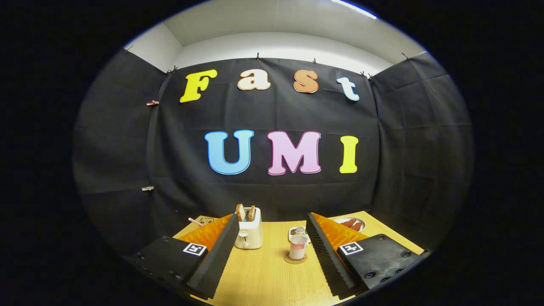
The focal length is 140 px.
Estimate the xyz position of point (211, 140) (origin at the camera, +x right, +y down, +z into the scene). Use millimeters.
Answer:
(-403, -129, 815)

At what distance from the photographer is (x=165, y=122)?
76.3 centimetres

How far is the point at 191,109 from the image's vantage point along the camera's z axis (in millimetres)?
797

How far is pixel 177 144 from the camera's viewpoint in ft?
2.55

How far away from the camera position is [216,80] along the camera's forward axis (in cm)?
82.2

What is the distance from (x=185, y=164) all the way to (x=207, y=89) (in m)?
0.64

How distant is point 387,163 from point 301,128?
2.701 ft

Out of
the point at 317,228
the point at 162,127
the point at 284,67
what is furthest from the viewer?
the point at 284,67

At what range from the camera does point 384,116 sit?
90.3 centimetres

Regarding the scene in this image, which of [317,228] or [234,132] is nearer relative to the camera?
[317,228]

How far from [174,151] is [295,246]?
0.94m

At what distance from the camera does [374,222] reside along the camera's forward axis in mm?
578

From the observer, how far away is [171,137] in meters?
0.77

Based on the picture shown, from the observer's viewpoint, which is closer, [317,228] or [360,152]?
[317,228]

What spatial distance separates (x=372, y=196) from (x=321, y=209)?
53.2 cm

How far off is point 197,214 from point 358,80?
1.93 m

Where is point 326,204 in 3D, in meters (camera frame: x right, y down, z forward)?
(0.371, 0.375, 0.901)

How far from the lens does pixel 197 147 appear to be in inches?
31.56

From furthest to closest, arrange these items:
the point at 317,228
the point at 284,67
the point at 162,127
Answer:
1. the point at 284,67
2. the point at 162,127
3. the point at 317,228

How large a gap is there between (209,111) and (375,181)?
1.45 m

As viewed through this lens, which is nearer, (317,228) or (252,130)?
(317,228)

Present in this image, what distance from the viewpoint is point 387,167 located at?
89.1 centimetres

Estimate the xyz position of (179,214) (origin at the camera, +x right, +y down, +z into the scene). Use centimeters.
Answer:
(-68.9, 46.5, 75.8)
